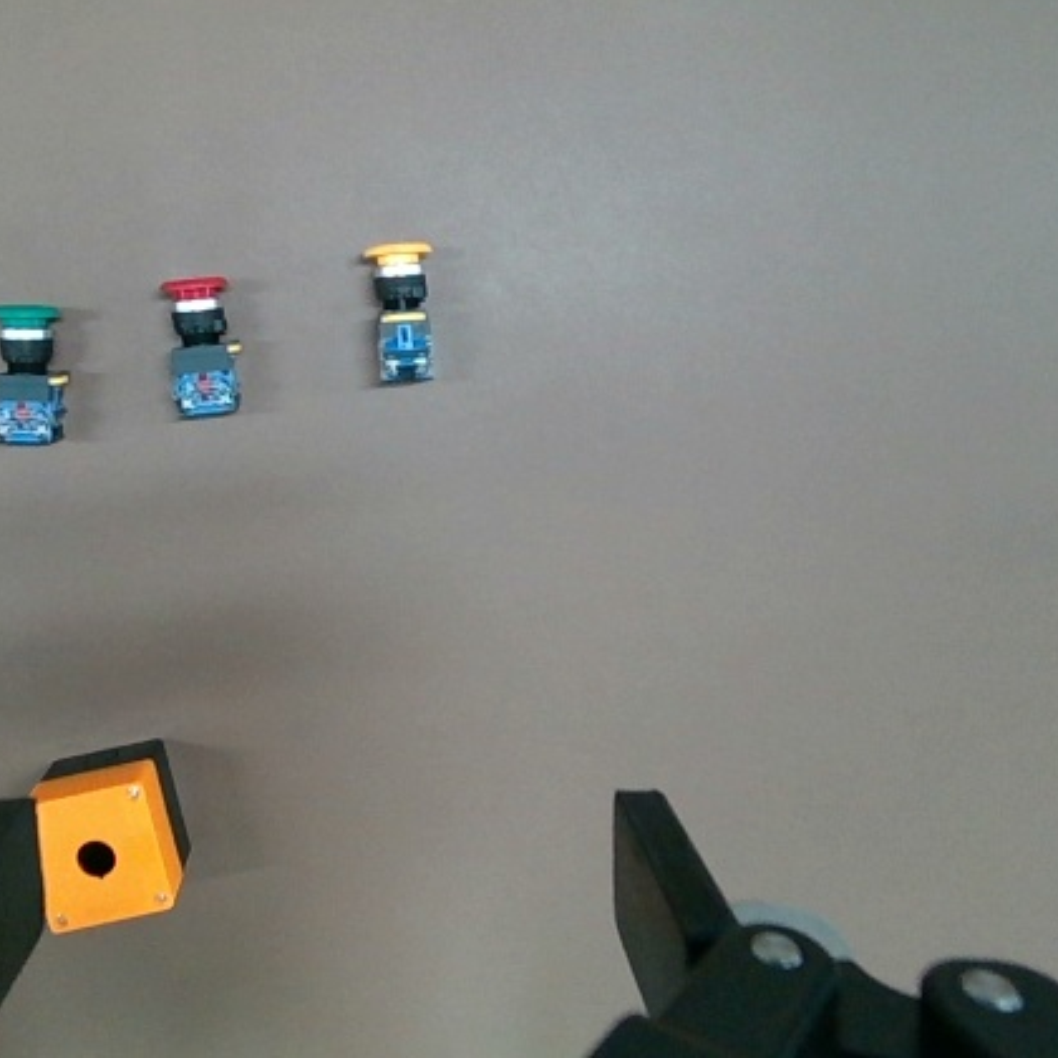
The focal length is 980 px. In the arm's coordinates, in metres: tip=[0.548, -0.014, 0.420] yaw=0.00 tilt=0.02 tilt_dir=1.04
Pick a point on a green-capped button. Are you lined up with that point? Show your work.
Green-capped button: at (28, 369)
Spot straight below the gripper: (358, 489)
Offset right in the image ≈ -0.184 m
Offset up in the image ≈ 0.074 m
Image right, in the arm's axes = (cos(yaw), sin(yaw)) = (cos(0.00), sin(0.00)) = (1.000, 0.000)
Image up, in the arm's axes = (-sin(yaw), cos(yaw)) = (0.000, 1.000)
Move = offset right × image right + offset up × image up = -0.184 × (1.000, 0.000) + 0.074 × (0.000, 1.000) = (-0.184, 0.074) m
Goal = tip + move = (0.548, -0.014) + (-0.184, 0.074) = (0.364, 0.060) m
Distance to move = √((-0.184)² + 0.074²) = 0.198 m
Lined up (within 0.02 m)? 0.198 ≥ 0.02, so no
